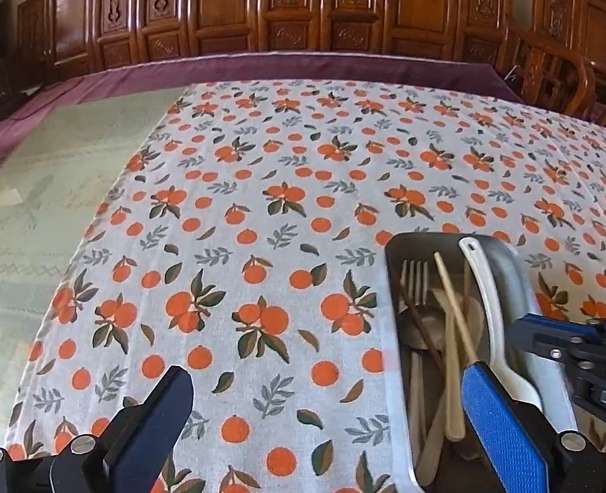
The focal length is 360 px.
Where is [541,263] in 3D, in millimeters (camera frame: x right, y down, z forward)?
(260, 15, 334)

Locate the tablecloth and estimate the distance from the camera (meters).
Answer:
[271, 222], 0.379 meters

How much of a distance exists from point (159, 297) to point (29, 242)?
23.8 cm

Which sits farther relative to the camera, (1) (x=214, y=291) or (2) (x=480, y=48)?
(2) (x=480, y=48)

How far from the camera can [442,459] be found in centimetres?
20.6

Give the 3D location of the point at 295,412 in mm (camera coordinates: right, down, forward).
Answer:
(-7, 120, 243)

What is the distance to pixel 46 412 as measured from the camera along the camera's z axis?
23.2 centimetres

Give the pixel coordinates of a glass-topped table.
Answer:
(35,198)

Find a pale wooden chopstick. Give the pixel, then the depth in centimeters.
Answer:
[454, 301], 26.5 centimeters

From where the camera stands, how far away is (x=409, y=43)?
3.656 feet

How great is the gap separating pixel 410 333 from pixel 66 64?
1.700 metres

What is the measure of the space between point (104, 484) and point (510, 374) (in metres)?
0.266

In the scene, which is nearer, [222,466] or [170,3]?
[222,466]

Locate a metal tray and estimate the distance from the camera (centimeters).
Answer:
(521, 275), 26.0 centimeters

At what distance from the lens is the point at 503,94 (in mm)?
930

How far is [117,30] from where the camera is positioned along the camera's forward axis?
113.1 cm

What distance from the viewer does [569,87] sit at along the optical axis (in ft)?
2.362

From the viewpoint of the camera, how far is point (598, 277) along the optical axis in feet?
1.043

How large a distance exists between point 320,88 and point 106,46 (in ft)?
3.711

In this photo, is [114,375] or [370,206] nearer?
[114,375]

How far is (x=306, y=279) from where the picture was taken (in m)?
0.327
